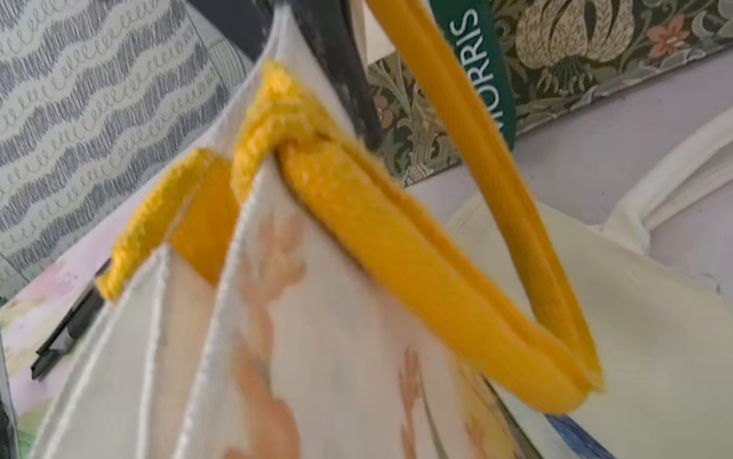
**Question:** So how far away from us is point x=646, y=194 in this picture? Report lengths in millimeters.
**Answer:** About 366 mm.

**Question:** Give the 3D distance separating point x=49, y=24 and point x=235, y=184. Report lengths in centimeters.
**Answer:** Best guess: 64.1 cm.

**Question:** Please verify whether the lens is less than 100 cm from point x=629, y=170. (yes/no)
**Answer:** yes

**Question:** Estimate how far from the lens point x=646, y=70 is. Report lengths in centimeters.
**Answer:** Point x=646, y=70 sits about 47.6 cm away.

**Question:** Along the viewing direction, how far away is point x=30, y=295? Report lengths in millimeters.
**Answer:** Depth: 620 mm.

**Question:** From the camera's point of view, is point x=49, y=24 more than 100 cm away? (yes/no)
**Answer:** no

